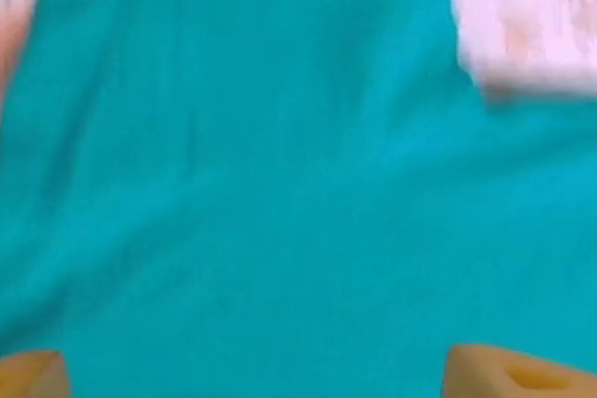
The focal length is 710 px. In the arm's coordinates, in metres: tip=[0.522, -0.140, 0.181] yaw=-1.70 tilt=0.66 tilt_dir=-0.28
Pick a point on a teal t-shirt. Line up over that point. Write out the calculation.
Teal t-shirt: at (261, 198)
Spot straight below the gripper: (200, 304)
Gap right in the picture ≈ 0.021 m
Gap up in the picture ≈ 0.037 m
Picture right, in the arm's axes = (cos(yaw), sin(yaw)) = (cos(-1.70), sin(-1.70)) = (-0.129, -0.992)
Picture up, in the arm's axes = (-sin(yaw), cos(yaw)) = (0.992, -0.129)
Move = gap right × picture right + gap up × picture up = 0.021 × (-0.129, -0.992) + 0.037 × (0.992, -0.129) = (0.034, -0.026) m
New position = tip + move = (0.522, -0.140) + (0.034, -0.026) = (0.556, -0.166) m
Length of the move = √(0.034² + (-0.026)²) = 0.043 m
Lined up before the move (within 0.02 m)? 0.043 ≥ 0.02, so no
